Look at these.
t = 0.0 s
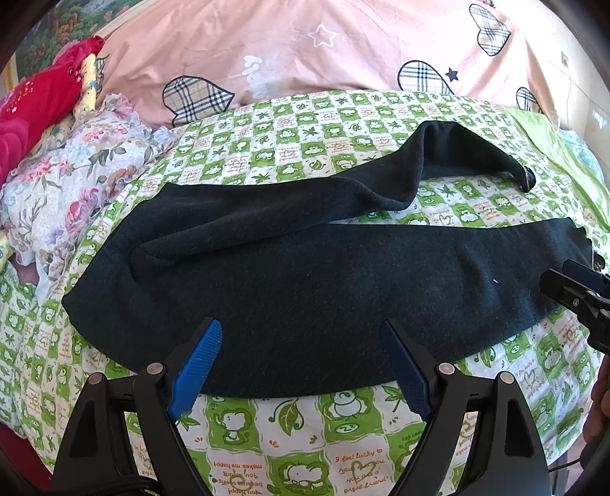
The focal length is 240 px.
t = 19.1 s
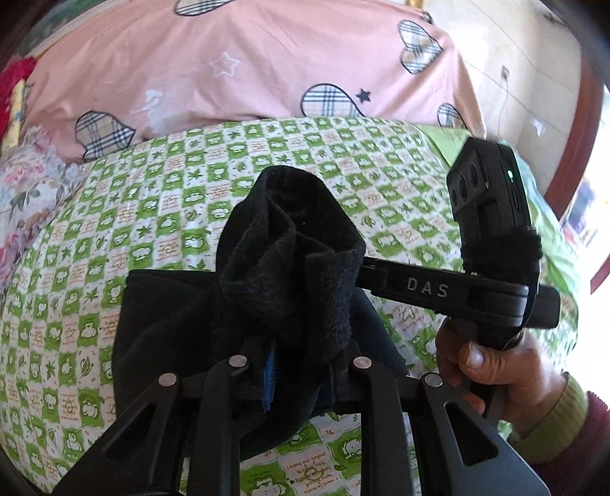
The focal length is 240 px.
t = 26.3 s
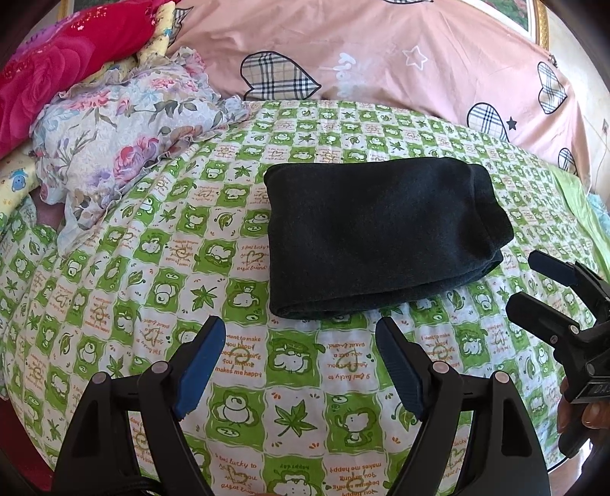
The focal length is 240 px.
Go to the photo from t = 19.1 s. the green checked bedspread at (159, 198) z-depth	31.7 centimetres
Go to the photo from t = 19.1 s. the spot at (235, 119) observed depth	43.0 centimetres
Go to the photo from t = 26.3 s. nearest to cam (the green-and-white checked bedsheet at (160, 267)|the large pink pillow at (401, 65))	the green-and-white checked bedsheet
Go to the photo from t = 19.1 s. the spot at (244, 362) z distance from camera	7.6 centimetres
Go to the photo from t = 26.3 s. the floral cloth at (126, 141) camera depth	25.8 centimetres
